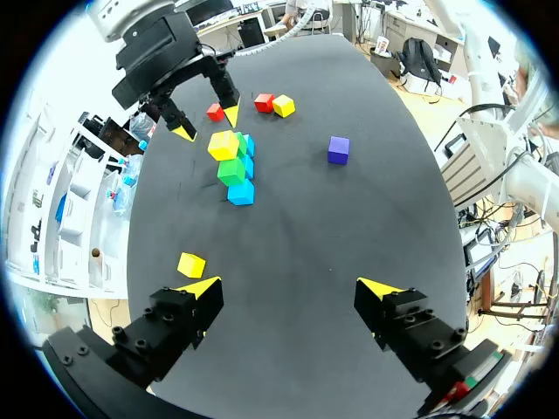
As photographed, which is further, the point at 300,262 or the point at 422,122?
the point at 422,122

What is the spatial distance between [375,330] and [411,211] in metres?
0.224

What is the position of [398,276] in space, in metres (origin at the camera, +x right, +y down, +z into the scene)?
(0.155, 0.088, 0.212)

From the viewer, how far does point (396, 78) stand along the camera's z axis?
1275mm

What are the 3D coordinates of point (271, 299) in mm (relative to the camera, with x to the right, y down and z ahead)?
(-23, 121, 236)

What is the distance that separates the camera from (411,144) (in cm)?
26.5

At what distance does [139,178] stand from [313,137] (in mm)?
452

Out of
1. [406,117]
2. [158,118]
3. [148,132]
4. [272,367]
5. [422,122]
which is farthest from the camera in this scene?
[158,118]

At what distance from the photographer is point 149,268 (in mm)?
285

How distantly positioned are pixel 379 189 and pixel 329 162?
0.293 ft

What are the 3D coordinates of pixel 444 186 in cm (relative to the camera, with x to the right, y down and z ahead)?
(27.2, -4.7, 23.2)

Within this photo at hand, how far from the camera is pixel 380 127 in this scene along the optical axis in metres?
0.285

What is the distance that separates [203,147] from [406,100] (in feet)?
5.732

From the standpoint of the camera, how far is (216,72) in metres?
0.143

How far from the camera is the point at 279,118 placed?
328 mm

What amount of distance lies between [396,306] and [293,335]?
0.206m

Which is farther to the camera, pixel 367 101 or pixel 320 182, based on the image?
pixel 367 101

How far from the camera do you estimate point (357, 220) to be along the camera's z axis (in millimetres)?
247

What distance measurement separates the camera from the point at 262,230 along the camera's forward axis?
268 mm

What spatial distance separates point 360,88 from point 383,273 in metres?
0.383

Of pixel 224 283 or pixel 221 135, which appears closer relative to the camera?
pixel 221 135

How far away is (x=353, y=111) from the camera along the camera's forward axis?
0.306 meters

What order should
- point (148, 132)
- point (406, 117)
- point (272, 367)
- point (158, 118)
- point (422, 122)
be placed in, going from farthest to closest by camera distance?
point (158, 118) → point (148, 132) → point (422, 122) → point (406, 117) → point (272, 367)
